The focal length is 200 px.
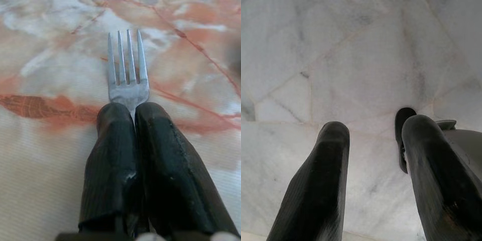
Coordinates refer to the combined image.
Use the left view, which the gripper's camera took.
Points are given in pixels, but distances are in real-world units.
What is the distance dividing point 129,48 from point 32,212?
0.12m

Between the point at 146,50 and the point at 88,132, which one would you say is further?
the point at 146,50

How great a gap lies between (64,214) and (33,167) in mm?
27

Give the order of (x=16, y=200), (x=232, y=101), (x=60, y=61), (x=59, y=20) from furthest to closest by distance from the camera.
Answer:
(x=59, y=20) > (x=60, y=61) > (x=232, y=101) > (x=16, y=200)

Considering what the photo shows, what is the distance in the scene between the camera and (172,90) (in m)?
0.12

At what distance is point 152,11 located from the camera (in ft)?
0.56

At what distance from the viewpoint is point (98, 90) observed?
11.8cm

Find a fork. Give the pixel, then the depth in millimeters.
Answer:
(128,93), 117 millimeters

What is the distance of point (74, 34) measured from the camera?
0.504 feet

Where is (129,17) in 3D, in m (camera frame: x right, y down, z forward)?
(0.007, -0.085, 0.165)

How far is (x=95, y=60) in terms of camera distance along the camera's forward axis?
134mm

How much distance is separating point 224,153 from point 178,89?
43 millimetres

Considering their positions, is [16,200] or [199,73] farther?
[199,73]

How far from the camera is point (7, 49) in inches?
5.71

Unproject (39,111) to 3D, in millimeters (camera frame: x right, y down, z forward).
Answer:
(-46, -5, 111)

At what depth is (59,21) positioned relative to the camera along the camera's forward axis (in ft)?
0.54

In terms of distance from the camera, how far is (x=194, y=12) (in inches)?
6.58

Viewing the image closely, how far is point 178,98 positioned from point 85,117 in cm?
5.3
